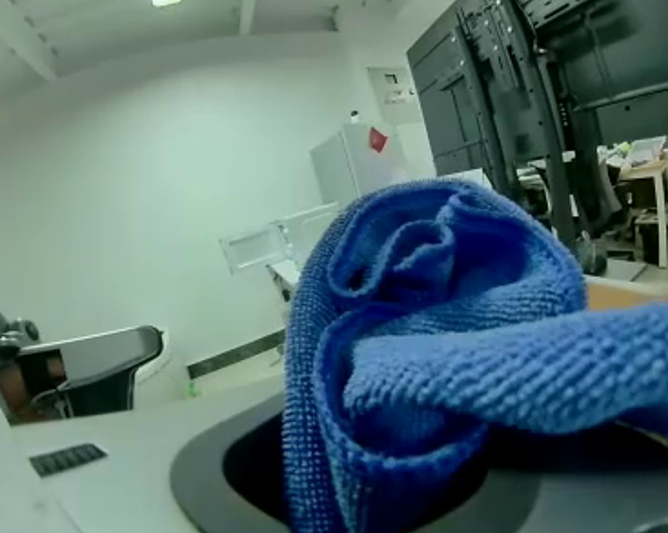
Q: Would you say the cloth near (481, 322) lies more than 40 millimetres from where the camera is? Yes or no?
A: yes
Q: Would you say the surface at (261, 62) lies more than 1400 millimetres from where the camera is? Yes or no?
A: yes
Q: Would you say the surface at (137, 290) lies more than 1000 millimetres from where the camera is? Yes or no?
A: yes
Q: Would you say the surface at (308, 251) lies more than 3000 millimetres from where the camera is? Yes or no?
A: no
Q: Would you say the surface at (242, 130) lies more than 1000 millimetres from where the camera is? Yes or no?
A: yes
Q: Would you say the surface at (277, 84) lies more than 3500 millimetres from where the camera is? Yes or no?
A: no
